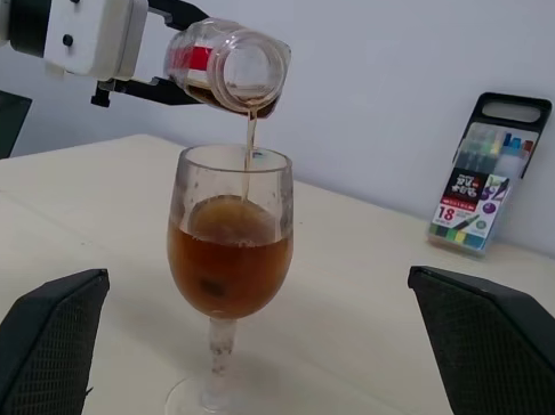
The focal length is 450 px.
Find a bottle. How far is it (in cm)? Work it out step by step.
Pixel: (226, 64)
Edges: (211, 104), (241, 26)
Span in the image = sqrt((241 - 211)**2 + (104 - 26)**2) = 84 px
Physical span ~ 4.1 cm
Depth = focal length * physical span / span in the image = 450 * 4.1 / 84 = 22.0 cm
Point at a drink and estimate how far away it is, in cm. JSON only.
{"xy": [228, 262], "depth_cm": 22.1}
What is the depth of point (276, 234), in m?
0.227
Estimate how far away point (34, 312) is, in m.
0.073
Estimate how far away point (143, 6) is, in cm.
21.4
